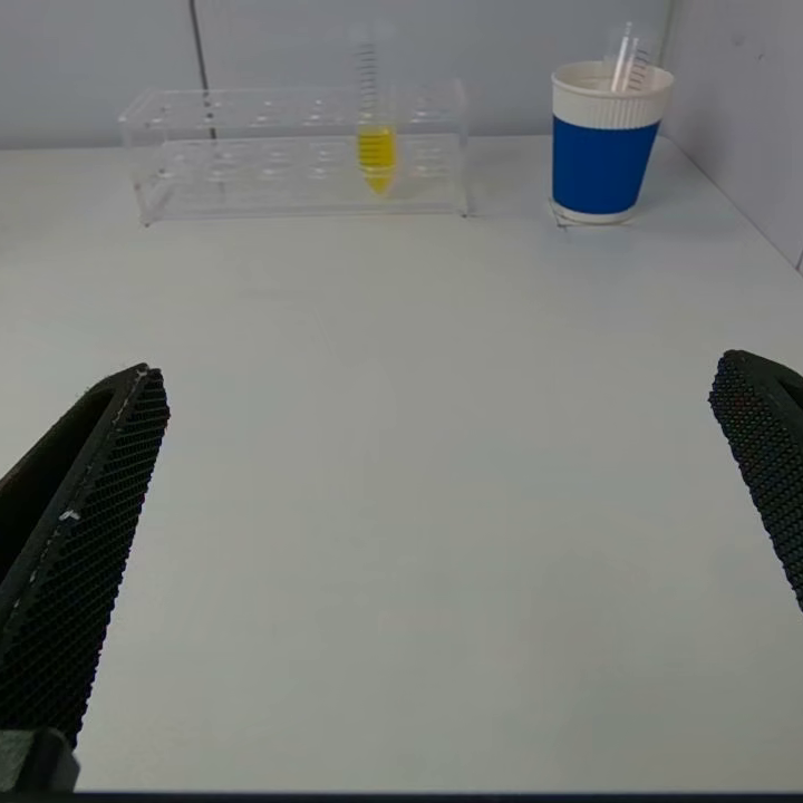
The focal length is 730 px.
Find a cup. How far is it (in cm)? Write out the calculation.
Location: (603, 121)
Opposite edges: (612, 90), (612, 222)
Apparent size = 222 − 90 = 132 px
True size ≈ 8.7 cm
Distance from the camera = focal length × true size / apparent size = 730 × 8.7 / 132 = 48.1 cm
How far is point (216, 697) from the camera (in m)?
0.23
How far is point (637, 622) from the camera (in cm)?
24.5
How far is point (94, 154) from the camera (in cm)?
64.1
